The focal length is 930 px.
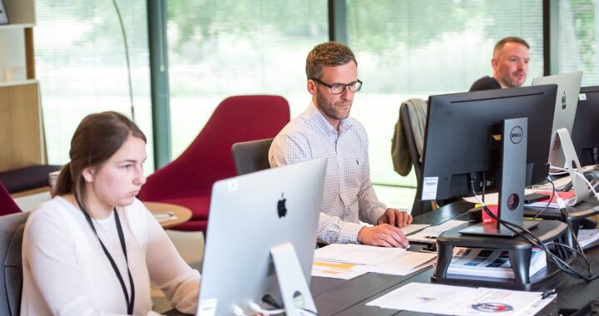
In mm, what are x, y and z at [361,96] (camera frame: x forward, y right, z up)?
(6344, 422, 416)

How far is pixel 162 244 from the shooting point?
2521 mm

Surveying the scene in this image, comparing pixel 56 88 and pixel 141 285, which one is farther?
pixel 56 88

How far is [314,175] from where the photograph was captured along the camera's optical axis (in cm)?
197

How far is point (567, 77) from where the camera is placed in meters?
3.35

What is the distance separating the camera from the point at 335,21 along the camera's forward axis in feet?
20.7

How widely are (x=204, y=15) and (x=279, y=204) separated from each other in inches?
207

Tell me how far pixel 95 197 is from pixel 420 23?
402cm

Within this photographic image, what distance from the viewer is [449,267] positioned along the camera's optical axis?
8.14 feet

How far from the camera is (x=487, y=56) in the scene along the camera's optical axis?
5.84m

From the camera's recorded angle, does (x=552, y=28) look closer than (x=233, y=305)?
No

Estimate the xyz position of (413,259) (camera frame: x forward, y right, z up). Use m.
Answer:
(2.70, 0.33, -0.30)

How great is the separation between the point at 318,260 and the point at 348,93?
0.81 m

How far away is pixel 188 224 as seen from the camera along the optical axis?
5082mm

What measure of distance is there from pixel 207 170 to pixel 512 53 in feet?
6.28

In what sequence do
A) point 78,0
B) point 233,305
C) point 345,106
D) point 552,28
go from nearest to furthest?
1. point 233,305
2. point 345,106
3. point 552,28
4. point 78,0

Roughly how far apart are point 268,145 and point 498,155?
1049mm

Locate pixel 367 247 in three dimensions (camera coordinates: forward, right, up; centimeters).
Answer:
(289, 21, -28)

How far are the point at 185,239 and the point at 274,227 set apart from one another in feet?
15.5

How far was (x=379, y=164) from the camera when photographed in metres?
6.32

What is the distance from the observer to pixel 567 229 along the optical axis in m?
2.72

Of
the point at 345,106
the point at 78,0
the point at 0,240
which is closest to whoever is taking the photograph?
the point at 0,240
